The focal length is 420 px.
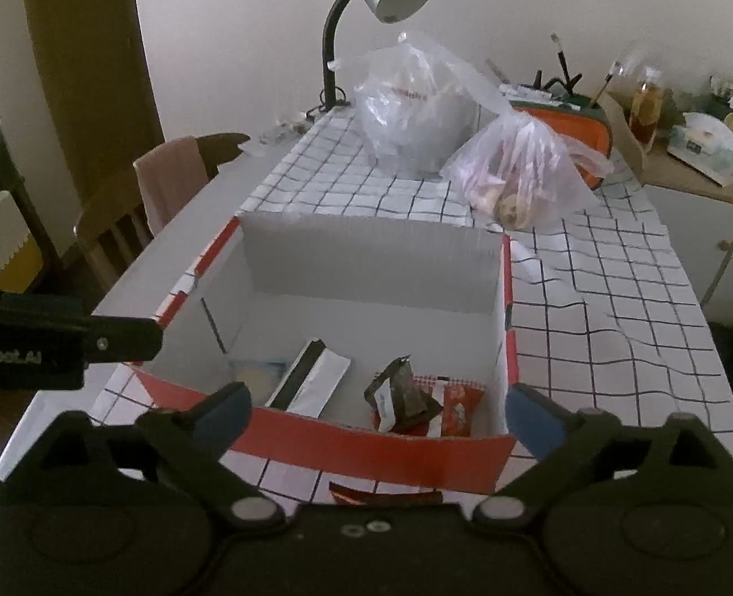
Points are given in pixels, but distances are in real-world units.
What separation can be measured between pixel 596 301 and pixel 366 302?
0.901 ft

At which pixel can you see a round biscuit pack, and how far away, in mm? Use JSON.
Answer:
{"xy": [256, 374], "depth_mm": 386}

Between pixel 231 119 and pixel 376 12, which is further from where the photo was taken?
pixel 231 119

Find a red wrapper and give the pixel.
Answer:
[386, 497]

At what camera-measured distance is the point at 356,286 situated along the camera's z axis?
0.46 meters

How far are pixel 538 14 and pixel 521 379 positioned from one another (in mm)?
847

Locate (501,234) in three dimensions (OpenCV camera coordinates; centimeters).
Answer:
(12.5, -5.8, 37.4)

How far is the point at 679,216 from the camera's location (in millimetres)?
654

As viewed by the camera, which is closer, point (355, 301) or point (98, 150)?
point (355, 301)

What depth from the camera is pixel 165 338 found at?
12.57 inches

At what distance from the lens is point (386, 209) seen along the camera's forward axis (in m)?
0.61

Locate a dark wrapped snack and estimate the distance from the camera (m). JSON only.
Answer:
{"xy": [403, 394], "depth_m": 0.304}

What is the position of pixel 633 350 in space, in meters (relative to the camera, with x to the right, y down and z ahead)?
(0.279, 0.057, 0.376)

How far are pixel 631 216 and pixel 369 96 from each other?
1.565 feet

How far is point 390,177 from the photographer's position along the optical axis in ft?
2.24

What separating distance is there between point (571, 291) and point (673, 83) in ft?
2.40

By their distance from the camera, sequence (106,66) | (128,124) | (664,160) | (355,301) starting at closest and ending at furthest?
(355,301)
(664,160)
(106,66)
(128,124)

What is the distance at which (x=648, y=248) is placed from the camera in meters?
0.52

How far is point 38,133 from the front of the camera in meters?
1.48

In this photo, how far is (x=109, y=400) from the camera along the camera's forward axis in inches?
15.09

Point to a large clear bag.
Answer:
(417, 114)

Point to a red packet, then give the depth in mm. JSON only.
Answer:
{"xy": [460, 408], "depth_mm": 329}

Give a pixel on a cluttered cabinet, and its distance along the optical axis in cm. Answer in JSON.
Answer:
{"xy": [728, 176], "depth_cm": 61.0}
